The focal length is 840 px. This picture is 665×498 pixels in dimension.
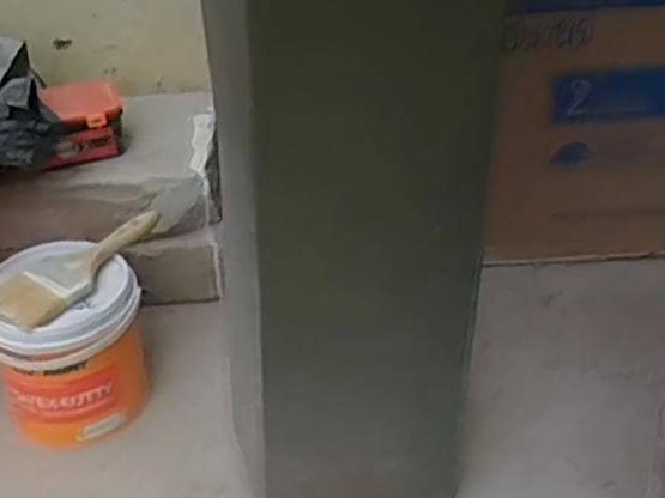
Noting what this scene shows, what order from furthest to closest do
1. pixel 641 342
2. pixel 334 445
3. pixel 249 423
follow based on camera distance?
pixel 641 342 → pixel 249 423 → pixel 334 445

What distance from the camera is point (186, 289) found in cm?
106.9

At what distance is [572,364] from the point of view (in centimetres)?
100.6

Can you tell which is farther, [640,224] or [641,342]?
[640,224]

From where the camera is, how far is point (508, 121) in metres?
1.09

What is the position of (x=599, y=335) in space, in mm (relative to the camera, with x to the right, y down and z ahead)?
(331, 108, 1056)

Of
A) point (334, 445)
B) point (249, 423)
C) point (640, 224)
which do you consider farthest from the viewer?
point (640, 224)

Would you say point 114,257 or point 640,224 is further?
point 640,224

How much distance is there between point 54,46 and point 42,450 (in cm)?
53.7

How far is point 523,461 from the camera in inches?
35.05

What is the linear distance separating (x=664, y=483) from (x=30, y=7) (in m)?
0.93

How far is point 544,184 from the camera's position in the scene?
1.13 m

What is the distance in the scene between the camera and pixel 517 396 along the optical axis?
96.6 cm

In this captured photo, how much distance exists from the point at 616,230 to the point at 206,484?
64.0 cm

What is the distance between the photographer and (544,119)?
1097 mm

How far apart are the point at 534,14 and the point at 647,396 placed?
46.1 cm

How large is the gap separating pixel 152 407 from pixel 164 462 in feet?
0.25

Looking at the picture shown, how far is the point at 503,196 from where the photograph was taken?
44.80 inches

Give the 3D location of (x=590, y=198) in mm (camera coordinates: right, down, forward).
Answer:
(342, -68, 1134)

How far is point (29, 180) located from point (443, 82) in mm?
551

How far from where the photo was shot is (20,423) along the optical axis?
0.89 meters

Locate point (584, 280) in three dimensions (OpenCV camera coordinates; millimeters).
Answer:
(334, 42, 1133)

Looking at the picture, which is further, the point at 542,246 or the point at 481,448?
the point at 542,246
